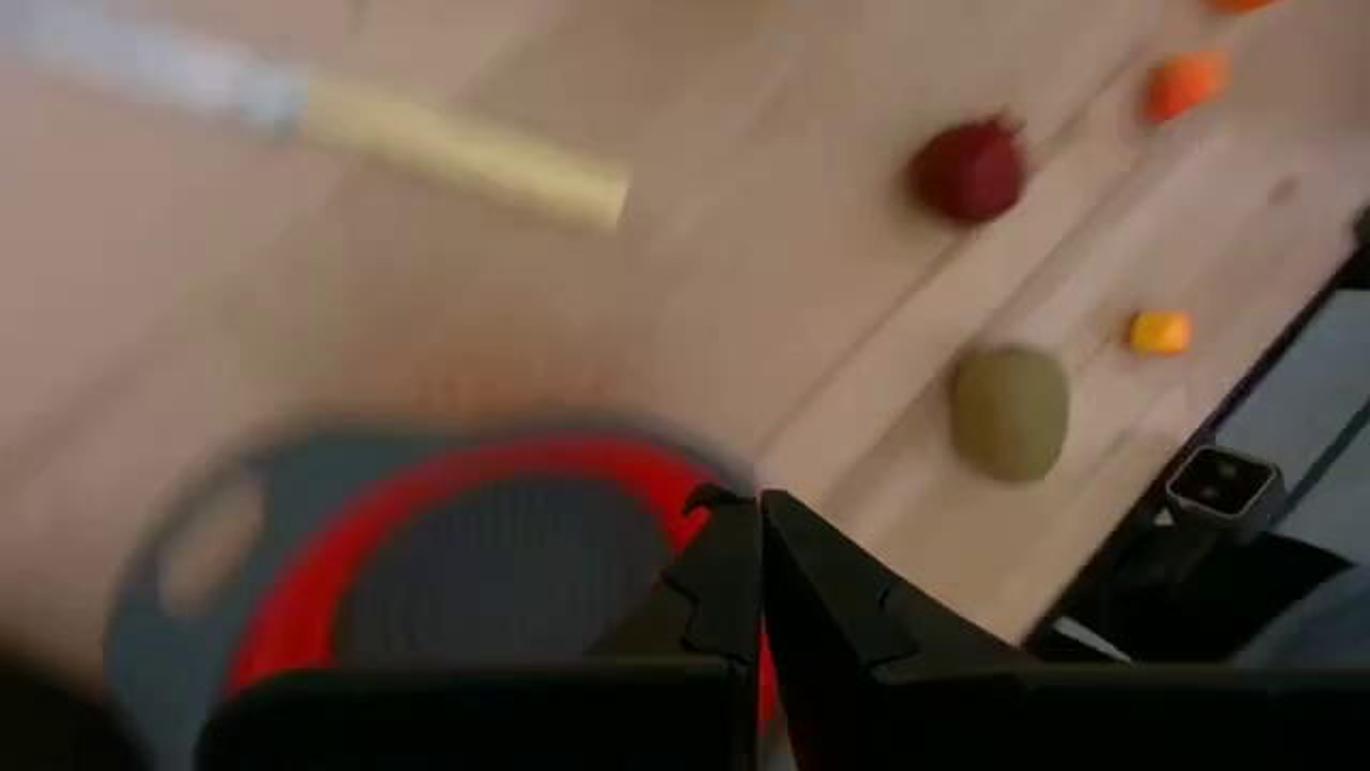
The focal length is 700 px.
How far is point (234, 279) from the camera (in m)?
0.226
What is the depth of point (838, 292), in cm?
31.8
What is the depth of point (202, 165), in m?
0.217
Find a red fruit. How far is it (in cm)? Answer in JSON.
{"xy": [968, 172], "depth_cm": 28.9}
